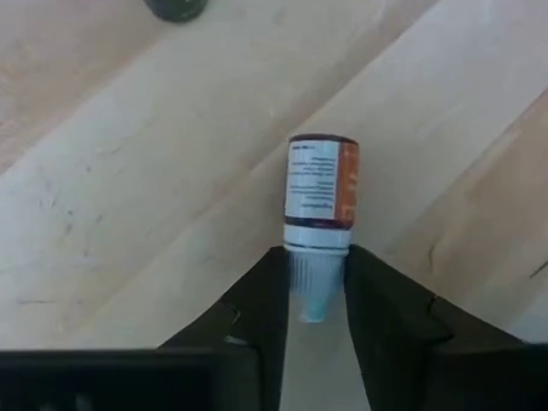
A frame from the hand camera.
If I'm looking through this camera, how far away is point 135,302?
About 11.1 cm

What's the range from the camera to the small dark-red food coloring bottle at 321,191?
About 9.7 cm

Out of point 340,187 and point 487,174, which one is the farther away?
Point 487,174

Judging from the image, how far is point 0,134 from the small dark-red food coloring bottle at 321,191?
About 9.0 cm

